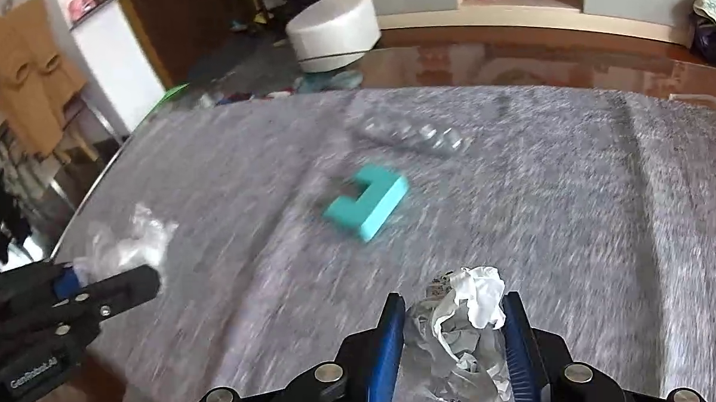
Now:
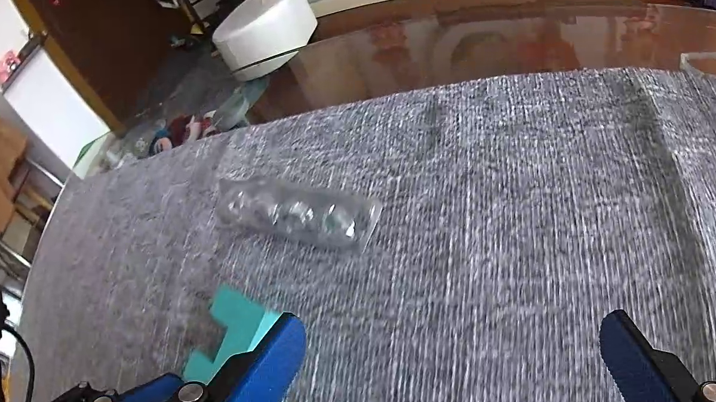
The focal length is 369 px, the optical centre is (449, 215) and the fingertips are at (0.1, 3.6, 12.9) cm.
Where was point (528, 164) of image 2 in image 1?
[554, 131]
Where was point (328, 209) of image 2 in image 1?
[445, 131]
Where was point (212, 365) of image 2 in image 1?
[354, 203]
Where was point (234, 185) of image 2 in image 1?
[371, 116]
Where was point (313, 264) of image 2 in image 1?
[425, 163]
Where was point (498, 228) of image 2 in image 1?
[536, 157]
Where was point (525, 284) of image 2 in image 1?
[547, 182]
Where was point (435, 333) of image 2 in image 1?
[497, 198]
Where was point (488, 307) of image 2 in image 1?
[527, 190]
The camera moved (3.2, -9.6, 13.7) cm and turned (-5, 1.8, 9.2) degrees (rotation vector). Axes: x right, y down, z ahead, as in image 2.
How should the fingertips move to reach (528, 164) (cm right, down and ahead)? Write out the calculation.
In image 1: (554, 131)
Lens distortion: too large to triangulate
Depth ≈ 19.1 cm
Right of the camera = (x - centre x) × depth / focal length = (528 - 449) × 19.1 / 369 = 4.1 cm
Down from the camera = (y - centre y) × depth / focal length = (164 - 215) × 19.1 / 369 = -2.6 cm
Offset = (right, down, depth) - fingertips = (4.1, -2.6, 19.1) - (0.1, 3.6, 12.9) = (4.0, -6.2, 6.2) cm
Would the fingertips close on that exact spot? no
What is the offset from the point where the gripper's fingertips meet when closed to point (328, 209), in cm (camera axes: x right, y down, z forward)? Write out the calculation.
In image 1: (445, 131)
Lens distortion: small
With the camera's turn undone = (445, 131) rotated by (5, -1.8, -9.2) degrees = (417, 99)
Disparity in y = 99 - 209 = -110 px
Pixels from centre = 99 - 215 = -116 px
Depth = (focal length × move down - pixels from centre × move ahead) / disparity = (369 × (-9.6) - (-116) × 13.7) / (-110) = (-3542.4 - (-1589.2)) / (-110) = -1953.2 / (-110) = 17.8 cm
Right of the camera ≈ -6.0 cm
Down from the camera ≈ -0.3 cm
Offset = (right, down, depth) - fingertips = (-6.0, -0.3, 17.8) - (0.1, 3.6, 12.9) = (-6.1, -3.9, 4.9) cm
Would the fingertips close on that exact spot? no
